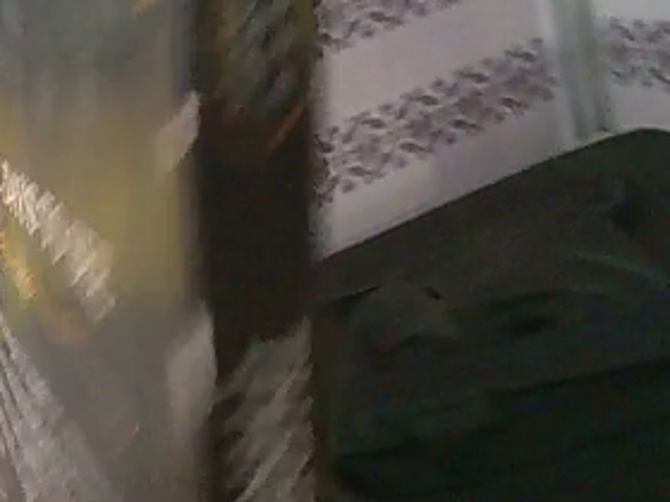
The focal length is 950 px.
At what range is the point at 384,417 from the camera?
457mm

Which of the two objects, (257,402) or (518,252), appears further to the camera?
(518,252)

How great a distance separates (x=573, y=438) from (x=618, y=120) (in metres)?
0.62

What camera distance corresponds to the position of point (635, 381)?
18.12 inches

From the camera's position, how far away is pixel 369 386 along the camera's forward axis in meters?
0.48

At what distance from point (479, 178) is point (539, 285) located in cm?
46.9

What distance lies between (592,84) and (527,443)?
0.62m

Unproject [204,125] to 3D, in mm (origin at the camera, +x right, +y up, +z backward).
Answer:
(-8, 8, -60)

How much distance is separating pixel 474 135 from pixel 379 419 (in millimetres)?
556

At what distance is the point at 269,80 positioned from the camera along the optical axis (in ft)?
0.20

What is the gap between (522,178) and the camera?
0.64 metres

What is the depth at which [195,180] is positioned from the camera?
0.06 m

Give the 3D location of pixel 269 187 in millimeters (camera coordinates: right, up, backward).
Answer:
(-4, 4, -62)

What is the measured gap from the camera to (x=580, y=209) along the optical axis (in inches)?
22.93

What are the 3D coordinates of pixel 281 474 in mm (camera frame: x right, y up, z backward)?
(-4, -15, -64)

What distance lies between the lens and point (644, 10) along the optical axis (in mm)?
900

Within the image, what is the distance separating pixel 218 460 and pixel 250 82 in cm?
2.5

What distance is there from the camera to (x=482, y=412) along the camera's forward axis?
0.45 metres

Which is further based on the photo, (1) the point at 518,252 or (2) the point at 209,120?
(1) the point at 518,252

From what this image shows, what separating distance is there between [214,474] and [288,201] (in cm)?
1.9
